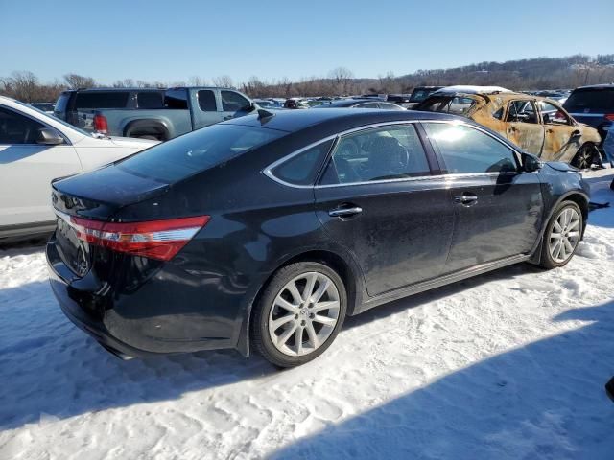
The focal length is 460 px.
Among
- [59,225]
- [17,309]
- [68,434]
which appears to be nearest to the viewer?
[68,434]

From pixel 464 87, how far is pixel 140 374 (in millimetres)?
8505

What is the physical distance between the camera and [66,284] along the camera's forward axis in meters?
2.66

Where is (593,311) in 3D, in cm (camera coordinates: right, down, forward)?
(229, 66, 368)

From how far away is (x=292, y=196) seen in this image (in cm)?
278

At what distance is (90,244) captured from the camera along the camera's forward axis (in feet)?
8.15

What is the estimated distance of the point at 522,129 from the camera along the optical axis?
855 cm

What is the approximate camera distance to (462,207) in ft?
11.7

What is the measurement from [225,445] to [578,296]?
3223 millimetres

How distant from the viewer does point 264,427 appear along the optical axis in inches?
96.2

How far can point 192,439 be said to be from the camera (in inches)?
93.4

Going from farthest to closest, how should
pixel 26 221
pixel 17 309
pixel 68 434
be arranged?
1. pixel 26 221
2. pixel 17 309
3. pixel 68 434

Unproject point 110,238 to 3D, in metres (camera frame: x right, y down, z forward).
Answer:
(-1.02, 0.04, 2.39)

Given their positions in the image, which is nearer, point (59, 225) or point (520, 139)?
point (59, 225)

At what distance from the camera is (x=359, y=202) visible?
3035mm

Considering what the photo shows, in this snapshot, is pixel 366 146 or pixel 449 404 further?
pixel 366 146

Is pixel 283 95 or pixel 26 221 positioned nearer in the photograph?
pixel 26 221

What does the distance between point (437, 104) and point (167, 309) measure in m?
7.89

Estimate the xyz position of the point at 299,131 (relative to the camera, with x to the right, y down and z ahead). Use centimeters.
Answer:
(-5, -65, 302)

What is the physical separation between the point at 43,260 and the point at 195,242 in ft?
10.4

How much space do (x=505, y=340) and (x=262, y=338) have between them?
1.77 m

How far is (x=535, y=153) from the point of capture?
884 cm

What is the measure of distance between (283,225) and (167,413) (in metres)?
1.24
